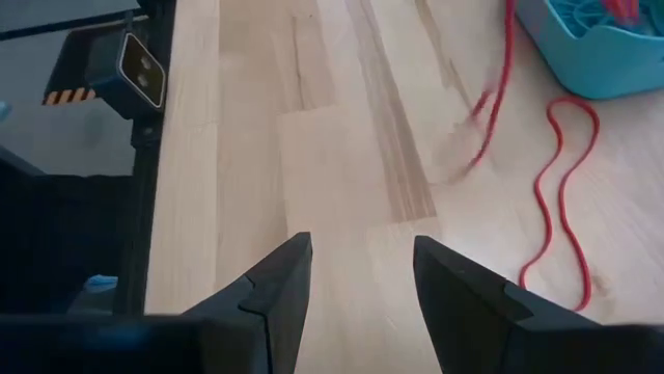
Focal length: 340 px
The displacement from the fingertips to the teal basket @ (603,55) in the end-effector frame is 15.1 cm right, 6.1 cm up and 11.8 cm forward.
